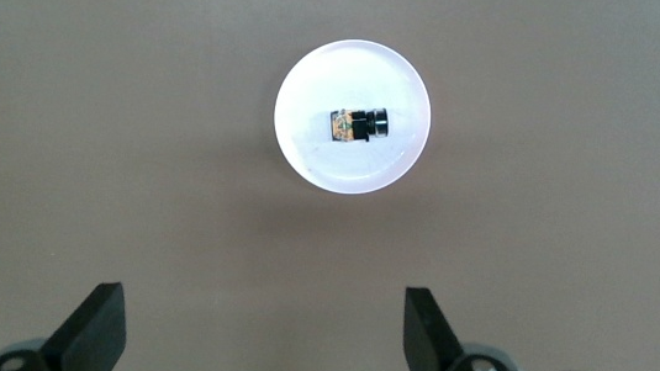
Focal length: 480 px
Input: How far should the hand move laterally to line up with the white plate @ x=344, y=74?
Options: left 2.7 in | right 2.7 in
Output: right 2.7 in
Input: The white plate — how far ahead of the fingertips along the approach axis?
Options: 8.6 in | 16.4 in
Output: 16.4 in
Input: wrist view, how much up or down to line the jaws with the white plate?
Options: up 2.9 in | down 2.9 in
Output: up 2.9 in
